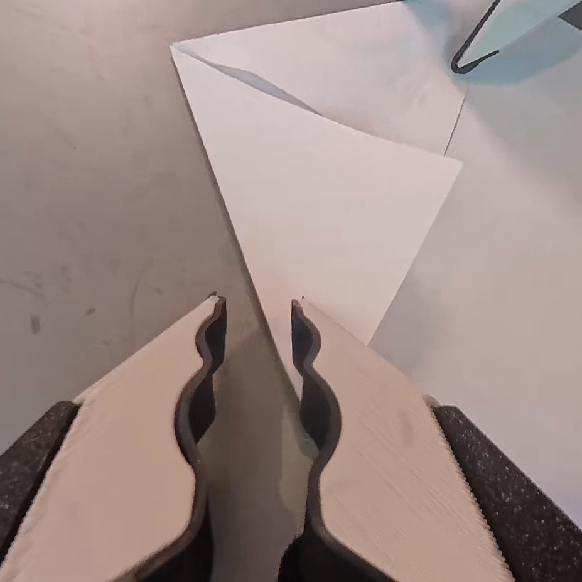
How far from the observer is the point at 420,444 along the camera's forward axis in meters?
0.086

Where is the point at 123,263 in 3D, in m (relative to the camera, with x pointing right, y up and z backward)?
(-0.054, 0.008, -0.162)

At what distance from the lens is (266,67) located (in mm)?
199

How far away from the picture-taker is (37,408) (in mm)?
141

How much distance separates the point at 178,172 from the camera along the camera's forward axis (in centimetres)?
17.7

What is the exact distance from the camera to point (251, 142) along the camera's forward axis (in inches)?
7.39

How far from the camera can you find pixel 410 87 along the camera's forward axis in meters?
0.213

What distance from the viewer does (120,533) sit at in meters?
0.066

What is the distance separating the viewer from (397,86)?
0.212 m

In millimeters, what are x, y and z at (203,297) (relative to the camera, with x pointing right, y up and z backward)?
(-29, -3, -165)

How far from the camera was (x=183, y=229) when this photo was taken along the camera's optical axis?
0.171 meters
